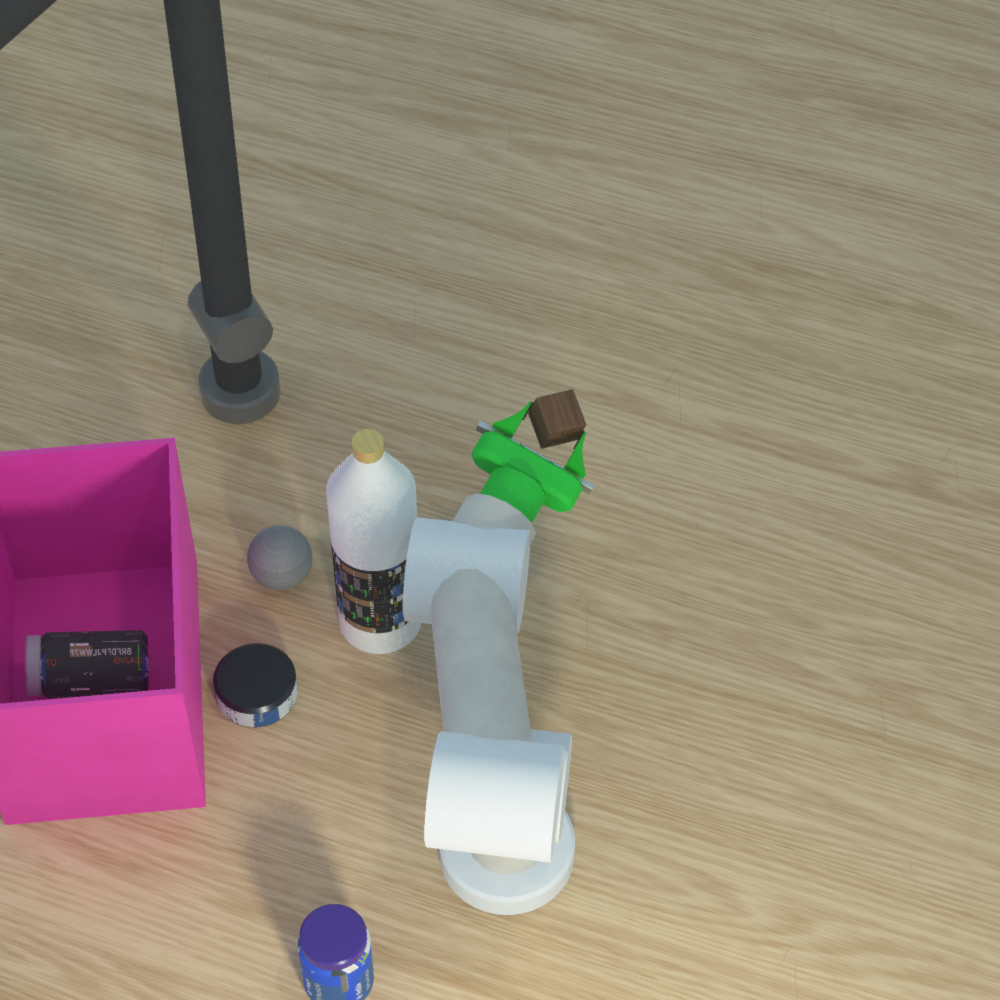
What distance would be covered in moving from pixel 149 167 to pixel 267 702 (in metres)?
0.80

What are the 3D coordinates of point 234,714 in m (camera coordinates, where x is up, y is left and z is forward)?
(-0.219, 0.271, 2.436)

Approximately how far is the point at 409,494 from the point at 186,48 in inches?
18.66

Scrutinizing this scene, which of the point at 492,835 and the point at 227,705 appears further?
the point at 227,705

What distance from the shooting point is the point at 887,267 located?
2.82 metres

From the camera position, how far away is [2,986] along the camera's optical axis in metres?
2.29

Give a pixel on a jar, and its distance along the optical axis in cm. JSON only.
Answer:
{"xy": [335, 954], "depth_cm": 219.4}

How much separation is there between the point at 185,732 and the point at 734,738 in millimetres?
566

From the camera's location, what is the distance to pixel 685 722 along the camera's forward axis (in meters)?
2.46

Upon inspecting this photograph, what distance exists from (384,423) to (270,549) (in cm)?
25.3

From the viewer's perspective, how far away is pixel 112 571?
8.403ft

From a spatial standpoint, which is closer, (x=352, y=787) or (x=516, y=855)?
(x=516, y=855)

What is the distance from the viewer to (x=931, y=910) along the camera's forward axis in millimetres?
2333

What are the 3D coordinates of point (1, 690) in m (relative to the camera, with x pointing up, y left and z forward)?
(-0.191, 0.500, 2.395)

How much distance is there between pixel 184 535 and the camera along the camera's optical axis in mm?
2417

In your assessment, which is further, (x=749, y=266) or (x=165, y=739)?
(x=749, y=266)

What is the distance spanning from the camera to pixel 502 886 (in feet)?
7.58

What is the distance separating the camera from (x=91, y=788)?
234.5 centimetres
